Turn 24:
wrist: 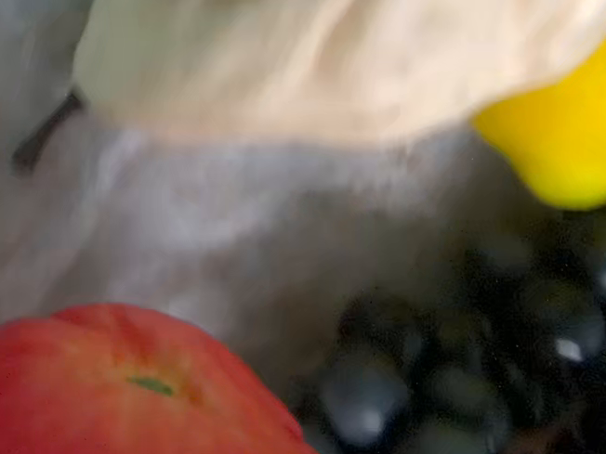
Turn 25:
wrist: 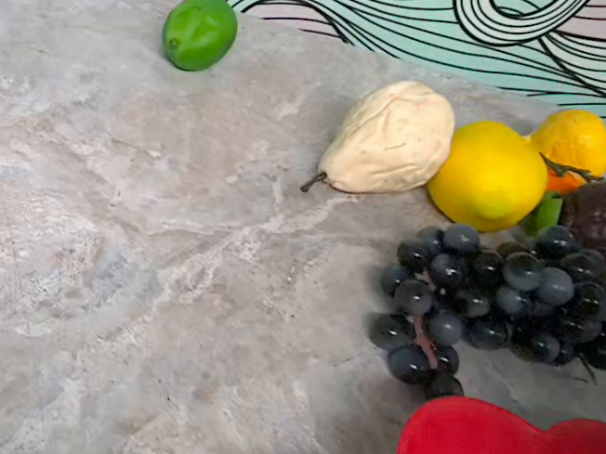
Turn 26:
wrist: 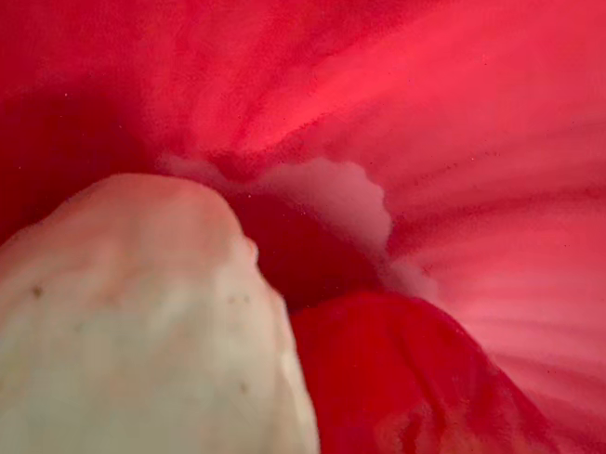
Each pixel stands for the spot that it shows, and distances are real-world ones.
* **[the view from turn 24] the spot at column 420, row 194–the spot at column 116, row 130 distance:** 82 mm.
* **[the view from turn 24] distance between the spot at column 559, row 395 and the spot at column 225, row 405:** 109 mm.
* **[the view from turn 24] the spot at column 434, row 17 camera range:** 88 mm.
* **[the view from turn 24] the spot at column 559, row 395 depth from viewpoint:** 171 mm.
